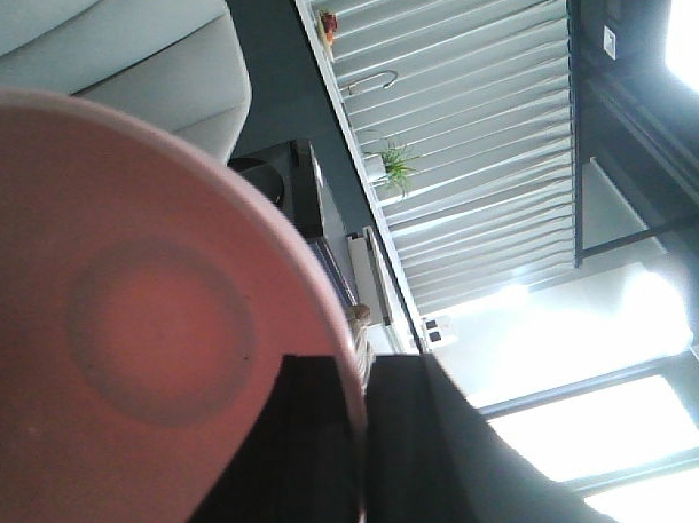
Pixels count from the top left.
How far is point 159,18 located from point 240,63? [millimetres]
155 mm
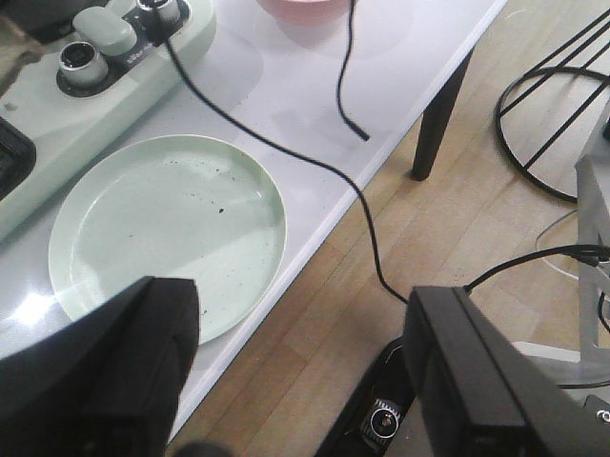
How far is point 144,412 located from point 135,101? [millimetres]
363 mm
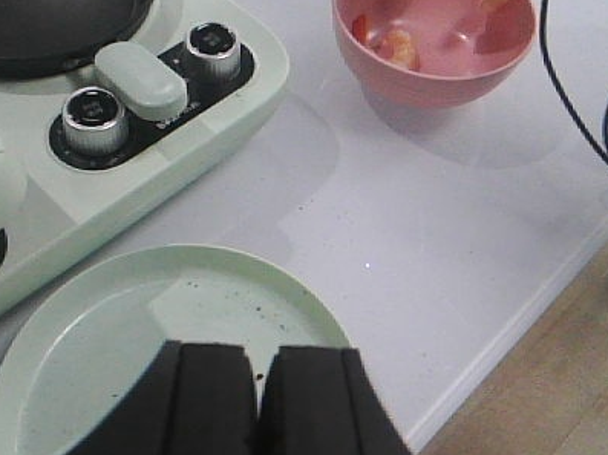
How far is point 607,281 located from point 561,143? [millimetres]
963 mm
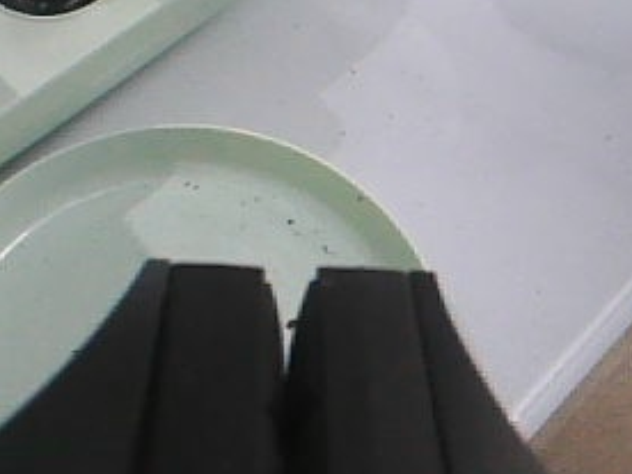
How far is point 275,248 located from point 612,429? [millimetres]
881 mm
